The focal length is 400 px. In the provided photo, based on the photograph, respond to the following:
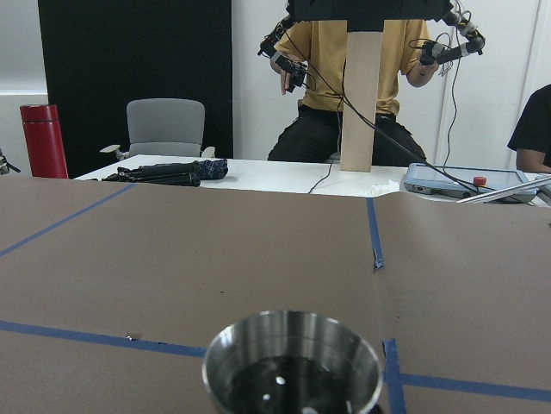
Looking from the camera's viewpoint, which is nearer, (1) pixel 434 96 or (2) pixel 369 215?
(2) pixel 369 215

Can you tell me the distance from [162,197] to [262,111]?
1993 mm

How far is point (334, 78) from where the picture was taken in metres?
1.59

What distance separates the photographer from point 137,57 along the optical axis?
7.652ft

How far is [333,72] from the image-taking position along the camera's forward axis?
5.195 ft

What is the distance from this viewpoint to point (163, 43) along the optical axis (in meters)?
2.30

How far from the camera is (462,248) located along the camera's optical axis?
0.46 metres

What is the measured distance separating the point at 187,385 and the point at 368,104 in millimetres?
1062

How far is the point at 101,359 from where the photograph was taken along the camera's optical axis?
0.926 feet

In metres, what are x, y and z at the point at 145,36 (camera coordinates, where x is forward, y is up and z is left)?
(2.292, 0.988, 0.746)

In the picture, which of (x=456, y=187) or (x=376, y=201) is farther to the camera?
(x=456, y=187)

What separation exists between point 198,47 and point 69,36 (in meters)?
0.77

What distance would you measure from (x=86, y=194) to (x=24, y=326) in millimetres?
363

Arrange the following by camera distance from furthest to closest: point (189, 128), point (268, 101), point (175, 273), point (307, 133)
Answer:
point (268, 101), point (189, 128), point (307, 133), point (175, 273)

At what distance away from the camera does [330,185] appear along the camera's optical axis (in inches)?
42.72

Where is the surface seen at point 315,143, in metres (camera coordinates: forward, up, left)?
(1.516, 0.248, -0.150)

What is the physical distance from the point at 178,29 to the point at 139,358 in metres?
2.32

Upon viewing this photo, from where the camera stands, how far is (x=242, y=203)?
610 mm

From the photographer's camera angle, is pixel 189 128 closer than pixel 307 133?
No

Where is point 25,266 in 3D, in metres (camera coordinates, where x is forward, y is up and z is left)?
(0.412, -0.059, 0.258)

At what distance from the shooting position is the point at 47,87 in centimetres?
244.5

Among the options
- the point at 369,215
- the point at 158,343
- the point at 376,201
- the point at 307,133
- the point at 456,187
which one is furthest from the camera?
the point at 307,133

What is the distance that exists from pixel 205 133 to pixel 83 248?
2.06m
